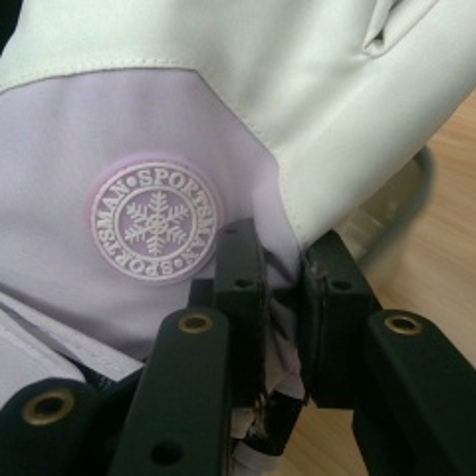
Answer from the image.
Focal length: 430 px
Determine whether the round snowflake badge is narrower than 2 in.

yep

Distance of the round snowflake badge from the lens, in inches?

The depth of the round snowflake badge is 3.4 in.

i need the depth for the glove
Answer in inches.

Measured from the camera, the glove is 3.3 in away.

